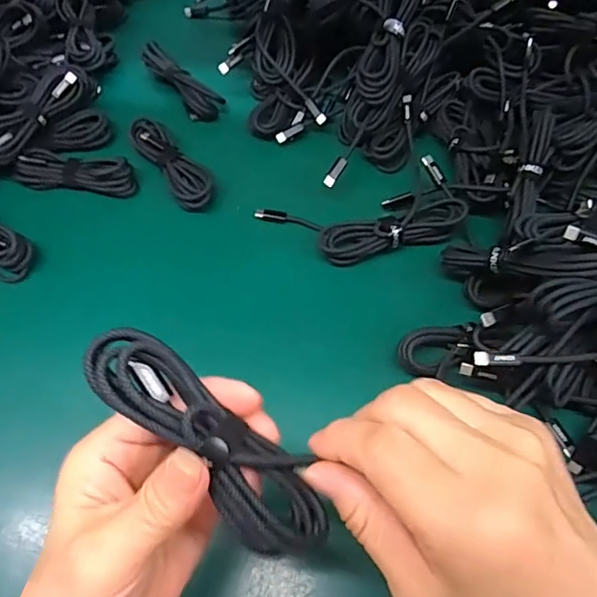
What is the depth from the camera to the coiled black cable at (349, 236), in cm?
41.1
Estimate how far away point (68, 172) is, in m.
0.44
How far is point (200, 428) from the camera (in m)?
0.19
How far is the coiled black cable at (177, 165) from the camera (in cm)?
45.3
